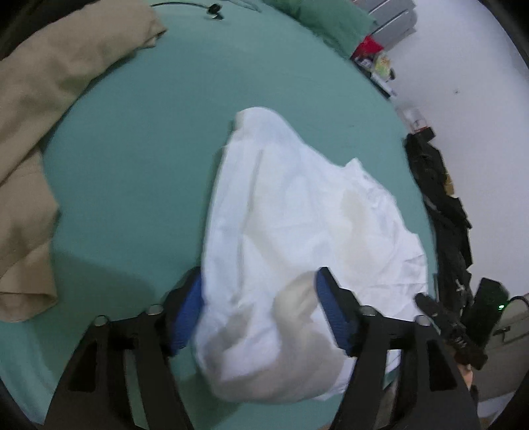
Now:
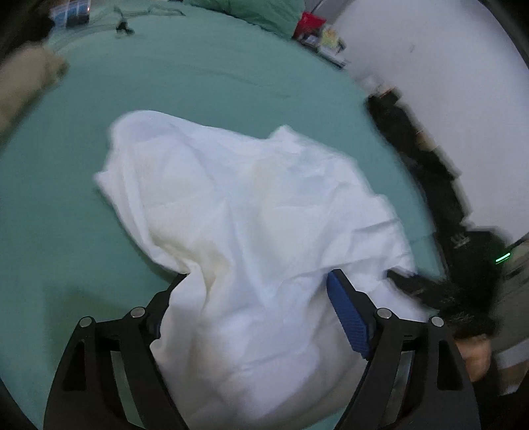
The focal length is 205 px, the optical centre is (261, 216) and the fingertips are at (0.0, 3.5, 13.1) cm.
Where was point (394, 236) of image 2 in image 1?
[421, 268]
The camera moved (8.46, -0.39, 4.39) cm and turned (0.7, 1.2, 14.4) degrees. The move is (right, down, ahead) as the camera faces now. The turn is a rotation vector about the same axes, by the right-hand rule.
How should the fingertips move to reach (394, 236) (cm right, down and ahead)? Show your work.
In image 1: (421, 268)
Lens distortion: too large to triangulate
Depth: about 16.1 cm
Right of the camera: about 12.4 cm
Down from the camera: about 1.9 cm
From the fingertips = (right, down, depth) - fingertips = (12.4, 1.9, 16.1) - (0.0, 3.5, 13.1) = (12.4, -1.6, 3.0) cm
Would the fingertips close on that exact spot? no
